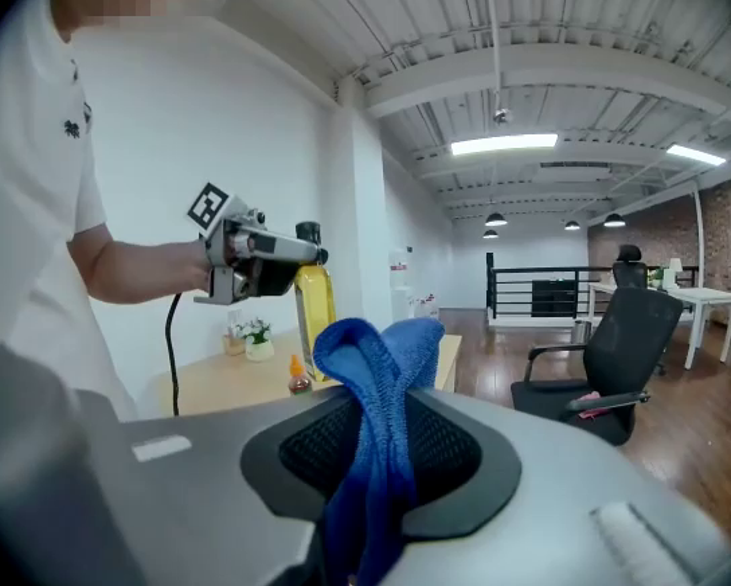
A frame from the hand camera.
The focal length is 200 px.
**Question:** Which of the two, pixel column 270, row 200 or pixel column 544, row 178, is further from the camera?
**Answer:** pixel column 544, row 178

**Question:** Which of the two, pixel column 422, row 293 or pixel column 225, row 356, is further from the camera?
**Answer:** pixel column 422, row 293

**Question:** Which of the two, pixel column 245, row 165 or pixel column 297, row 387, is further from the camera?
**Answer:** pixel column 245, row 165

